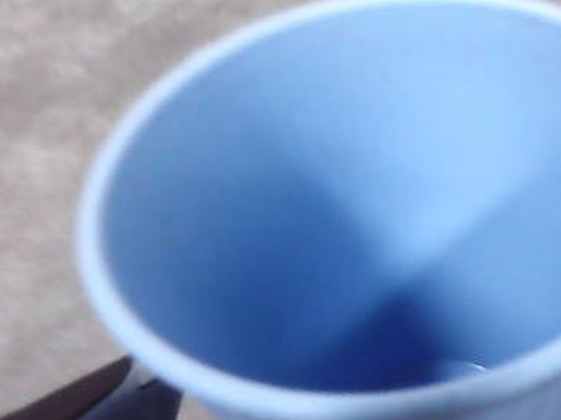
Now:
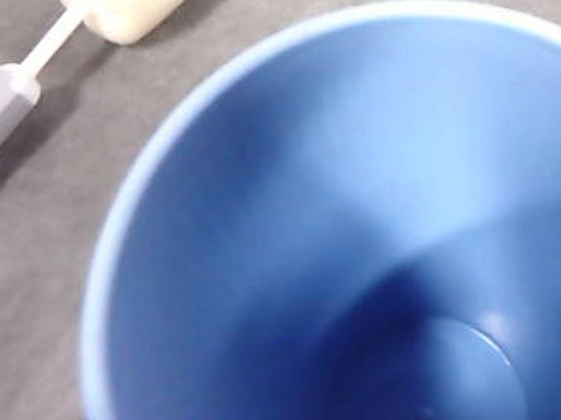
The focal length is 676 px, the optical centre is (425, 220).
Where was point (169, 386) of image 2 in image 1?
moved
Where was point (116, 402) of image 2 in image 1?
on the gripper
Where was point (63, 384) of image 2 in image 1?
out of view
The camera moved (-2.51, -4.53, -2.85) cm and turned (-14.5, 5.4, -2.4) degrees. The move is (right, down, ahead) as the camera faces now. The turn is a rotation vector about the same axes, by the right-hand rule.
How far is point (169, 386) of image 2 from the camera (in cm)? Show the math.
Match in image 1: it moved, so can't triangulate
Estimated depth ≈ 8.6 cm
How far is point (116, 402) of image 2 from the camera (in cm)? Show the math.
Match in image 1: it moves with the camera, so can't triangulate
Estimated depth ≈ 7.3 cm
